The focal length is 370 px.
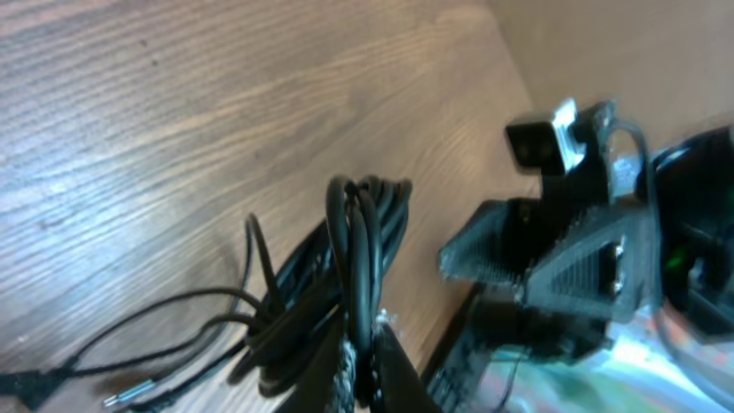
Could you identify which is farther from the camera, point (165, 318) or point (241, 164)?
point (241, 164)

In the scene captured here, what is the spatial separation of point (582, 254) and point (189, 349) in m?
0.278

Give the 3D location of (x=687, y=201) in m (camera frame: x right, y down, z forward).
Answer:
(0.221, -0.004, 0.255)

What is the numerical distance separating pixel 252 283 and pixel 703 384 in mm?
449

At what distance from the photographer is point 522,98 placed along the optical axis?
2.683 feet

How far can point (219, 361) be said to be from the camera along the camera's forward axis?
0.968 ft

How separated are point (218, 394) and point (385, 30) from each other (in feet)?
1.602

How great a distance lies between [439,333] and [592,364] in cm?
17.0

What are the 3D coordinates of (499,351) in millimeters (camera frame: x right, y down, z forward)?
(181, 199, 511)

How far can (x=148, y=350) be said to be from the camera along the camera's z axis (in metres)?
0.265

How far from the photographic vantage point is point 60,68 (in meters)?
0.263

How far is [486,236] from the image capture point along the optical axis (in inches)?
10.86

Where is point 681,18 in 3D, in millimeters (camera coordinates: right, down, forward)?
(550, -330, 648)

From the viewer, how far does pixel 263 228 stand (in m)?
0.344

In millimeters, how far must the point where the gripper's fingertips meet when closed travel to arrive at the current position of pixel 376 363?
25

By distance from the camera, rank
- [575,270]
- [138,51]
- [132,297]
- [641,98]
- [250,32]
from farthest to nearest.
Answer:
1. [641,98]
2. [250,32]
3. [138,51]
4. [132,297]
5. [575,270]

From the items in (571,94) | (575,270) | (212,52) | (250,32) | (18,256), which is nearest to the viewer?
(575,270)

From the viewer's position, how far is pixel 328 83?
436 millimetres

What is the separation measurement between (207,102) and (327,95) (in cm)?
14.3

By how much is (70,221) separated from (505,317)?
43.7cm

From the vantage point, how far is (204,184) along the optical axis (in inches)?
12.41

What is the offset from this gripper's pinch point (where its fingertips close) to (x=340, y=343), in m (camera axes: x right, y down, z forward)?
(-0.005, -0.005, -0.018)

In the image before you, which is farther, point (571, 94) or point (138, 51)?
point (571, 94)

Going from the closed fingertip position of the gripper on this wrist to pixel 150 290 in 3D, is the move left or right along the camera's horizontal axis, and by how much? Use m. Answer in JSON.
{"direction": "left", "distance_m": 0.160}

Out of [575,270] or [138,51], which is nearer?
[575,270]

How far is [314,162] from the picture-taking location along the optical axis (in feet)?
1.306

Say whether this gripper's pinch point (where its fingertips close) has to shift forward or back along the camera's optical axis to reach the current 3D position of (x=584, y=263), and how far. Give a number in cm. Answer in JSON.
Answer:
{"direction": "forward", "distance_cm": 11.6}
